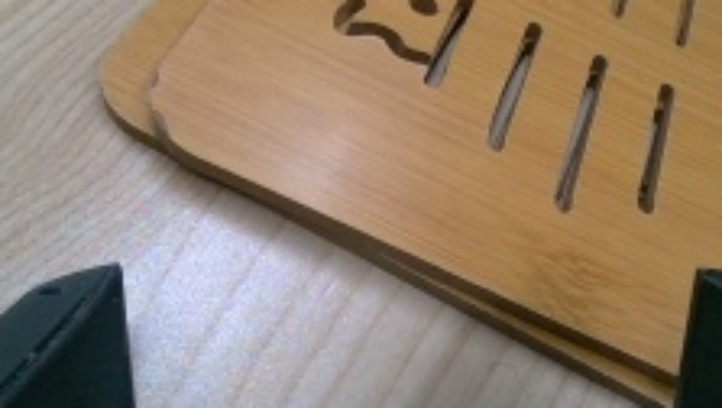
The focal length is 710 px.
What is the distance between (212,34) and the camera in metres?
0.128

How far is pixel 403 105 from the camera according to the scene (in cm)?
12.9

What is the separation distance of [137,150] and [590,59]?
0.091 metres

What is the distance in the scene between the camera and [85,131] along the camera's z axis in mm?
120

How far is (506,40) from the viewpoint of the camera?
0.144 meters

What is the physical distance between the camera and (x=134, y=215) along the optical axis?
0.374 feet

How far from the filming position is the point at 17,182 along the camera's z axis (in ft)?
0.369

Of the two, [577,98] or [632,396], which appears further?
[577,98]

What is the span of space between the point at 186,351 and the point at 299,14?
0.219 ft

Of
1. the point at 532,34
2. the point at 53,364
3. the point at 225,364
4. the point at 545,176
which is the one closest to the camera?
the point at 53,364

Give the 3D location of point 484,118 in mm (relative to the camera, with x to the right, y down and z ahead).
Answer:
(22, -15, 132)

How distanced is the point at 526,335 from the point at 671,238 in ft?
0.114

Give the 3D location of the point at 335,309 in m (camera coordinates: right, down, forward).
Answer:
(-0.004, 0.017, 0.113)

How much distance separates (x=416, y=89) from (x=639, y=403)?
67 millimetres

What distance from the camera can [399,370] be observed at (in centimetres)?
11.0

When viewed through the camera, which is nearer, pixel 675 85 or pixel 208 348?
pixel 208 348

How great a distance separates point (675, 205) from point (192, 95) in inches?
3.52

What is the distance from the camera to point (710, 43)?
0.158 m

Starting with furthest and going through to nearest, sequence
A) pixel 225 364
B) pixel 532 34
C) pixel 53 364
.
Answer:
pixel 532 34, pixel 225 364, pixel 53 364

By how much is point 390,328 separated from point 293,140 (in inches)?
1.40

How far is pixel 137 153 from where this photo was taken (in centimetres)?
12.0

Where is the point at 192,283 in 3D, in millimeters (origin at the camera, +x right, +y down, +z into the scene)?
(-27, 13, 110)

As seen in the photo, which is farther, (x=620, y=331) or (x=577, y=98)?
(x=577, y=98)
